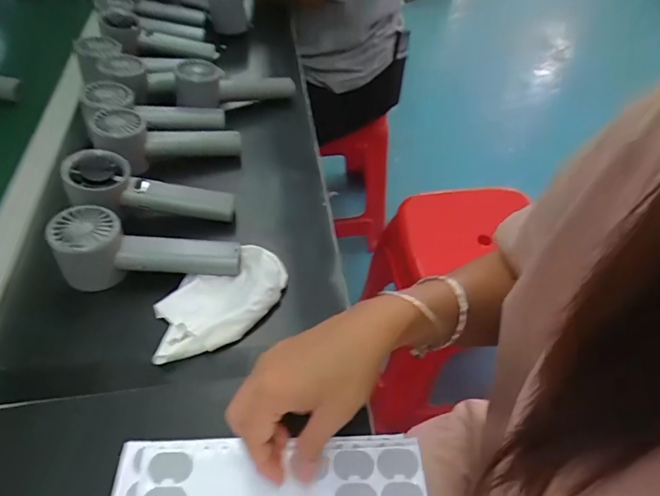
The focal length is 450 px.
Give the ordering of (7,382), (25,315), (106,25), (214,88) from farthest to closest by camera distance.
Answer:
(106,25)
(214,88)
(25,315)
(7,382)

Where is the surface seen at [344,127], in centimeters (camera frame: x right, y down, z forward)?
(3.5, -28.9, 107.2)

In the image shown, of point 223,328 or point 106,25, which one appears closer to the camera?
point 223,328

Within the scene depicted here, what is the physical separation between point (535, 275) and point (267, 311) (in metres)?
0.225

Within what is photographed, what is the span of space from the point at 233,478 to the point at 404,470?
12.1cm

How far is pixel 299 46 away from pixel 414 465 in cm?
95.2

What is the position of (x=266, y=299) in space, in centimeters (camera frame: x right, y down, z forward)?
(-5.7, 4.6, 40.0)

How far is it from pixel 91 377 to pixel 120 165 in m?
0.211

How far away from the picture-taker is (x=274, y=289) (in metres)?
0.407

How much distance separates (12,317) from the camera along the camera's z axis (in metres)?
0.376

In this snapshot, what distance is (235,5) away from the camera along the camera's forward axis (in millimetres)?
832

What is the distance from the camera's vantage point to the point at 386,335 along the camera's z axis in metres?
0.300

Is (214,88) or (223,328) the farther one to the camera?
(214,88)

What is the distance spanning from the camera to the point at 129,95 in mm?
548

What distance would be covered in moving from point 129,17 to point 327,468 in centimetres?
69.9

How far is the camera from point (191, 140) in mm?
543

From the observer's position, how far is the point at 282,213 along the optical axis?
48.7 cm

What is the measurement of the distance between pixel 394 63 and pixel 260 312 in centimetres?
80.8

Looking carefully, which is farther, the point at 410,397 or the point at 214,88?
the point at 410,397

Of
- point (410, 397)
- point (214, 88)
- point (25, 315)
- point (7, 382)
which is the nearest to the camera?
point (7, 382)

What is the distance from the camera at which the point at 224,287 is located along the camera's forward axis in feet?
1.338

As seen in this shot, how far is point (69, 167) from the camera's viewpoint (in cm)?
42.3

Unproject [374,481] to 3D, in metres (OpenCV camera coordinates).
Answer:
(0.032, 0.165, 0.315)
